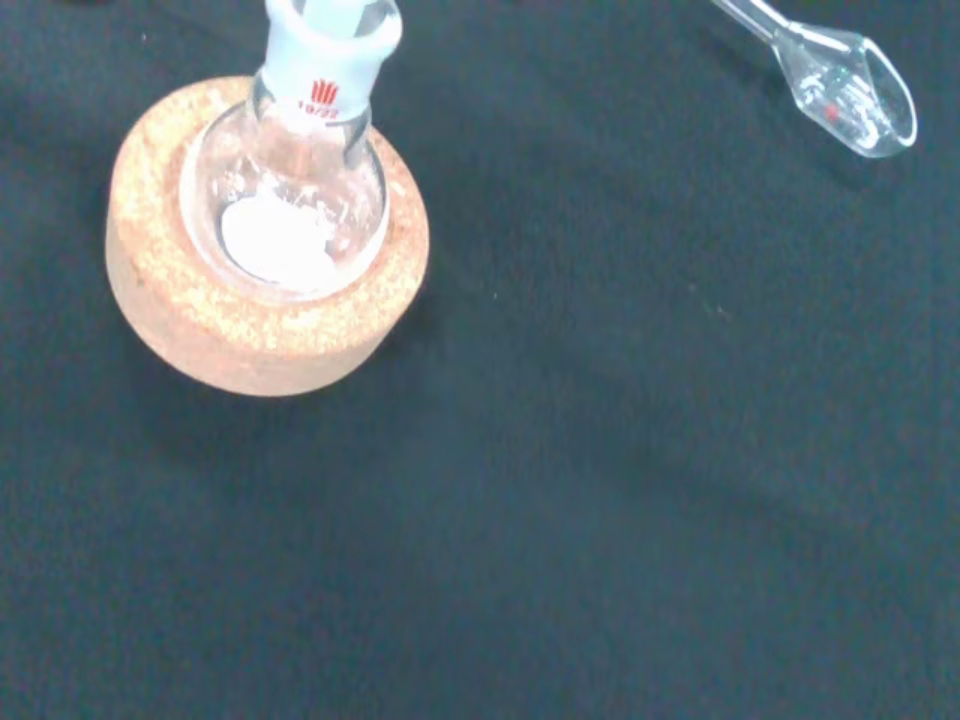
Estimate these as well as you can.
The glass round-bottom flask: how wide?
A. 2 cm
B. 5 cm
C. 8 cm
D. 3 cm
B
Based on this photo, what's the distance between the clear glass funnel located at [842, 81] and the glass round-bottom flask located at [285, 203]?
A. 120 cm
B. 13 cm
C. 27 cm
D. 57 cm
C
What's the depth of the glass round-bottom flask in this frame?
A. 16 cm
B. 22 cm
B
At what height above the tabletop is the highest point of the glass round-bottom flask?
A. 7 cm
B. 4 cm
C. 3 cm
A
